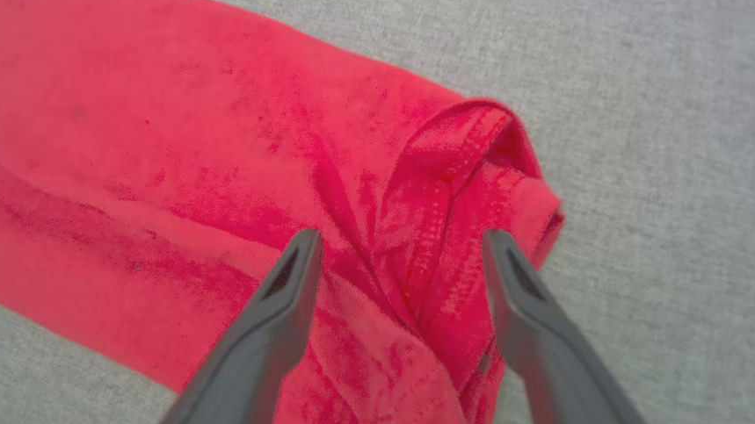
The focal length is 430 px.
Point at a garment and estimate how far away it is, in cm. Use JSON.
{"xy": [103, 132], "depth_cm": 15.3}
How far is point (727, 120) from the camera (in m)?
0.143
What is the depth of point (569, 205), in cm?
13.9
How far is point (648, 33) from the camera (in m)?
0.157
